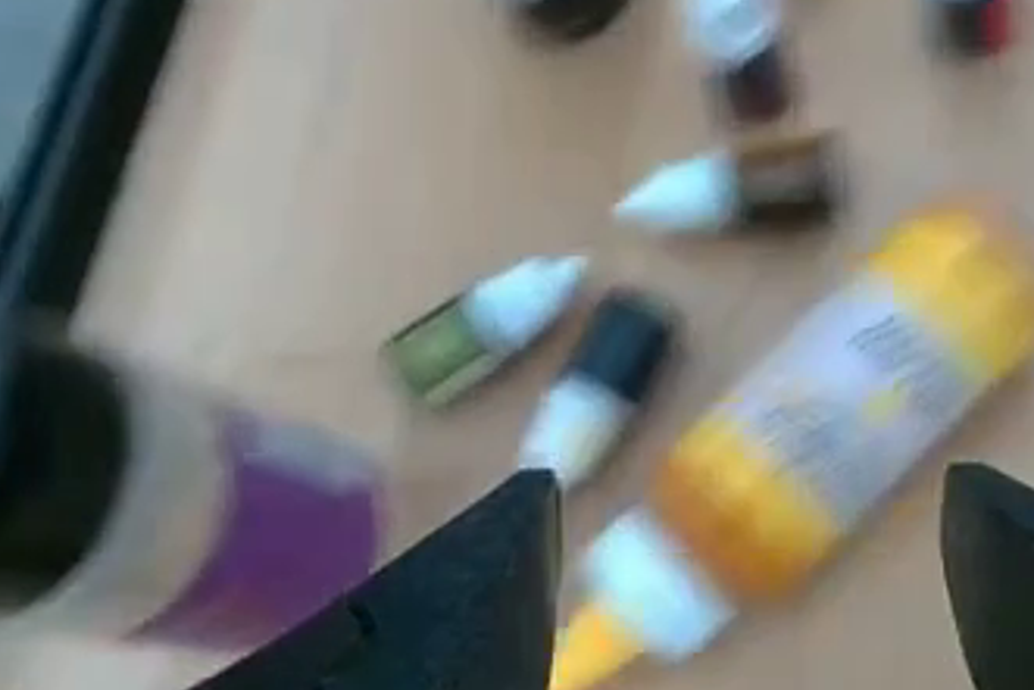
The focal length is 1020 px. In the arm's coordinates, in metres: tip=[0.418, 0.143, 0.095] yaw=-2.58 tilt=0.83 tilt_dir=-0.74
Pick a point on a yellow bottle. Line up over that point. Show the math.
Yellow bottle: pixel (848, 429)
Spot straight below the gripper: (851, 631)
Error right in the image ~ 0.005 m
Error up in the image ~ 0.029 m
Image right, in the arm's axes = (cos(yaw), sin(yaw)) = (cos(-2.58), sin(-2.58)) = (-0.846, -0.533)
Image up, in the arm's axes = (-sin(yaw), cos(yaw)) = (0.533, -0.846)
Move = error right * image right + error up * image up = 0.005 * (-0.846, -0.533) + 0.029 * (0.533, -0.846) = (0.011, -0.027) m
Target = tip + move = (0.418, 0.143) + (0.011, -0.027) = (0.429, 0.116) m
Length of the move = sqrt(0.011**2 + (-0.027)**2) = 0.029 m
Lined up already (within 0.02 m)? 0.029 >= 0.02, so no
